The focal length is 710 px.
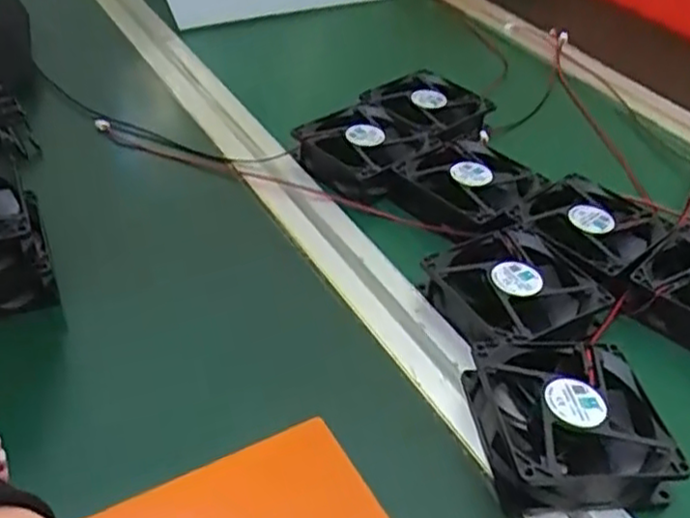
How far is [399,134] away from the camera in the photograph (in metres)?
0.51

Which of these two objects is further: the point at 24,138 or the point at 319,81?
the point at 319,81

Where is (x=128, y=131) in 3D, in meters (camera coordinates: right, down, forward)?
(-0.162, -0.095, 0.526)

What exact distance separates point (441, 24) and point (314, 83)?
0.18 meters

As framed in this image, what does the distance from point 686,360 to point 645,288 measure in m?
0.04

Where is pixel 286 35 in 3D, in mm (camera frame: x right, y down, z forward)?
(-66, -254, 802)

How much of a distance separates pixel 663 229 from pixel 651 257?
0.121ft

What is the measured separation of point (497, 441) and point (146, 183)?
1.091ft

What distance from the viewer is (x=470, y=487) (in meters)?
0.33

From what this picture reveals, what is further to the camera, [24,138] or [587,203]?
[24,138]

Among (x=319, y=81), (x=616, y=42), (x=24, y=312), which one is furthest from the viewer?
(x=319, y=81)

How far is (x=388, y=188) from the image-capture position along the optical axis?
493mm

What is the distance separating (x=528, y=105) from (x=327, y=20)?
0.953 feet

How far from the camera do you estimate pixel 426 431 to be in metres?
0.35

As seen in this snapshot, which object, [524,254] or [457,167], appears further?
[457,167]

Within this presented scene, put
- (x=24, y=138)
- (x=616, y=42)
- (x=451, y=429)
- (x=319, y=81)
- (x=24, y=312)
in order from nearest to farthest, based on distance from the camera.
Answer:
(x=451, y=429) → (x=24, y=312) → (x=24, y=138) → (x=616, y=42) → (x=319, y=81)

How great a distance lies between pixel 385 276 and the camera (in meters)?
0.42

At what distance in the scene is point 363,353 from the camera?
0.41m

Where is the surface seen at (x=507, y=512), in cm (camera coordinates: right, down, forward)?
(7.2, 11.2, 31.3)

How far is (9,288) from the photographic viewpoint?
372 millimetres

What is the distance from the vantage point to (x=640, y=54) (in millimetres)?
704

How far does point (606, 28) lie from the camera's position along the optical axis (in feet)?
2.35

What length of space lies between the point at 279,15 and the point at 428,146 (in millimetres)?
327
